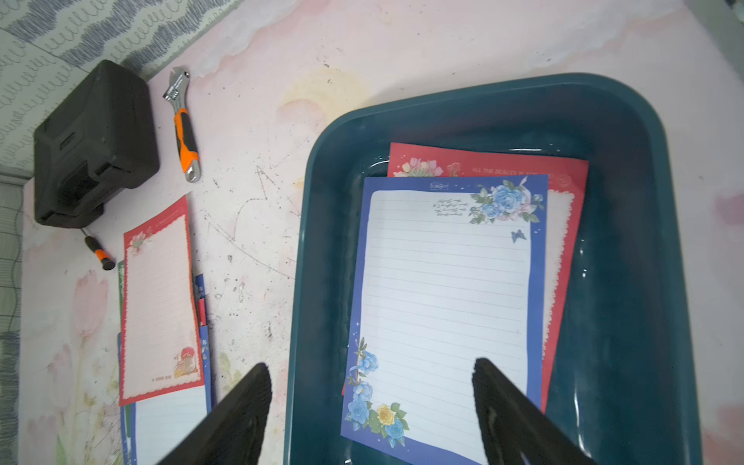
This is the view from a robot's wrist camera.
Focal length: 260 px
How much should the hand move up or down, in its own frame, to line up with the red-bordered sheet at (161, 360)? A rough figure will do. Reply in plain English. In the tool frame, the vertical correction needed to align with the red-bordered sheet at (161, 360) is 24 cm down.
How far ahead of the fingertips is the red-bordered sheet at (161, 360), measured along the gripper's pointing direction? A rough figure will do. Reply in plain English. The red-bordered sheet at (161, 360) lies ahead of the gripper tips, along the gripper axis, by 19 cm.
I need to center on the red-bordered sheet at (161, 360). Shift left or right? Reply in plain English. Horizontally, the red-bordered sheet at (161, 360) is offset from the gripper to the left.
